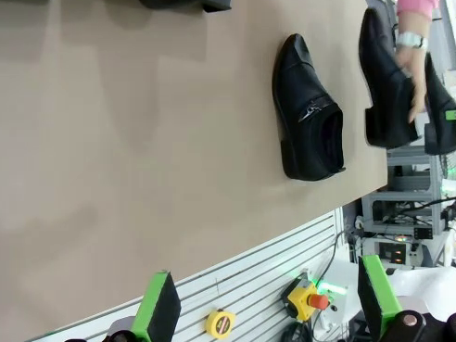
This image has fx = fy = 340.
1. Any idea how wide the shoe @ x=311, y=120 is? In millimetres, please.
102mm
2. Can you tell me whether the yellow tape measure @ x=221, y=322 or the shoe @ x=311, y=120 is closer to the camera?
The shoe
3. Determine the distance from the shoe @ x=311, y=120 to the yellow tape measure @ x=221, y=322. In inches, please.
17.1in
